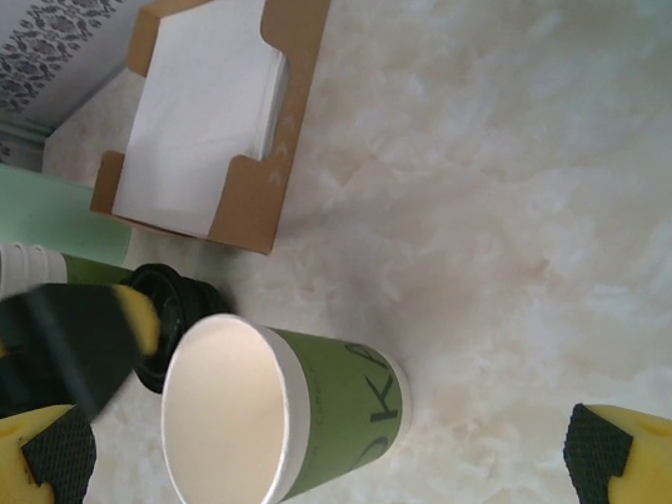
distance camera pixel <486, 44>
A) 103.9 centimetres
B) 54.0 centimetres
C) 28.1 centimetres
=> C
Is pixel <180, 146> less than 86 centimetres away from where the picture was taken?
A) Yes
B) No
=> A
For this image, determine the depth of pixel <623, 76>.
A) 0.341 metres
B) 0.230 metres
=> B
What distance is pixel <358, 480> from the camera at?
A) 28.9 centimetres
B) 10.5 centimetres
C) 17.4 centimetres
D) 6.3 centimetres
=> A
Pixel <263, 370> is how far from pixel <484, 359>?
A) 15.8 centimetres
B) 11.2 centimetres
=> B
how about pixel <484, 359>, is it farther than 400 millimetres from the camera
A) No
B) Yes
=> A
